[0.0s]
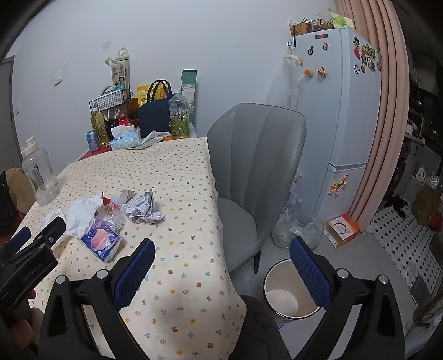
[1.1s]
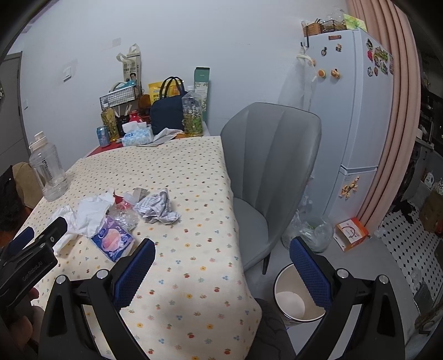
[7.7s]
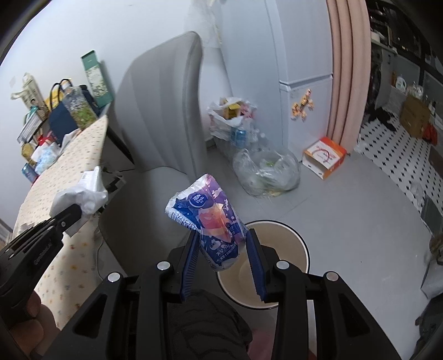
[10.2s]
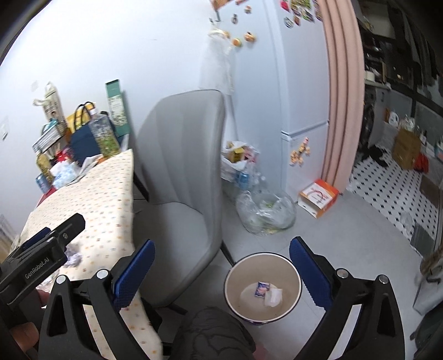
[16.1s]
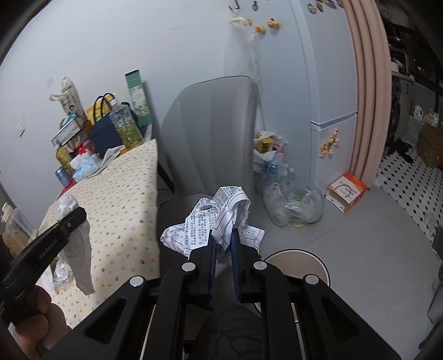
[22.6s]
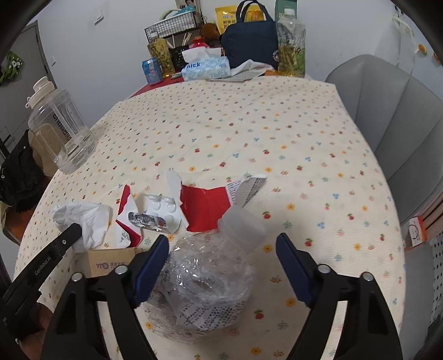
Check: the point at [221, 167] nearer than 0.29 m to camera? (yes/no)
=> yes
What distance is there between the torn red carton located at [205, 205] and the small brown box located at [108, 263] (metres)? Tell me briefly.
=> About 0.104 m, straight-line.
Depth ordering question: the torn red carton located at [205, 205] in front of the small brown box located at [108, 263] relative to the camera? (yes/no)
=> no
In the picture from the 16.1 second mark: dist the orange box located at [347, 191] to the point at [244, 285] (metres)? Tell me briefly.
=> 1.199 m
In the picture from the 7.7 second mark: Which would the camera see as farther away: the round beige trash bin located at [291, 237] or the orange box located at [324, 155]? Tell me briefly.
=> That would be the orange box.
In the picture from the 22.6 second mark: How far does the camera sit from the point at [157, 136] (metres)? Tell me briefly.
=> It's roughly 0.264 m from the lens.
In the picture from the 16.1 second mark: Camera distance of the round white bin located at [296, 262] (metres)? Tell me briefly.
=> Approximately 0.510 m.
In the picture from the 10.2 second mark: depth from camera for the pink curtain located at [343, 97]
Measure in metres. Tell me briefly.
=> Close to 0.718 m.
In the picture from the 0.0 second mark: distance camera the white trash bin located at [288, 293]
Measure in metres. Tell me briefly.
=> 0.633 m.
